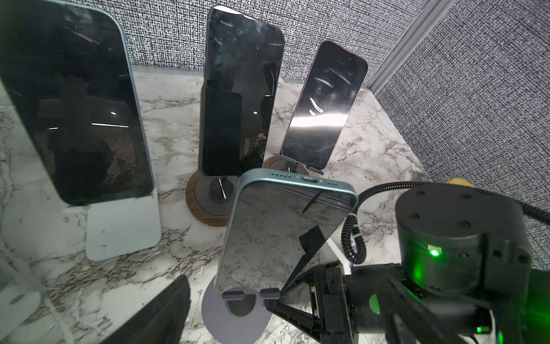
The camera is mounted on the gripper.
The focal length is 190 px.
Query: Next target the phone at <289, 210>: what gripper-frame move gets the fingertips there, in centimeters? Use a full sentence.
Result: The displacement from the fingertips to the phone at <289, 210> in the end-effector frame is 0.5 cm right, 2.2 cm up and 2.9 cm forward.
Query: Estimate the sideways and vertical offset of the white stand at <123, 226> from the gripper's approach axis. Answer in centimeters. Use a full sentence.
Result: The alignment correction needed for the white stand at <123, 226> in the gripper frame is 17.9 cm left and 5.7 cm down.
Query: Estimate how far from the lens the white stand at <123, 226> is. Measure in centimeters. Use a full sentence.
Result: In this image, the depth of the white stand at <123, 226> is roughly 21.7 cm.
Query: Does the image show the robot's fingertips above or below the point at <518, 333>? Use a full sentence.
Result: In the image, the robot's fingertips are above the point at <518, 333>.
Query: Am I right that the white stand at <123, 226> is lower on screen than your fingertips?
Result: No.
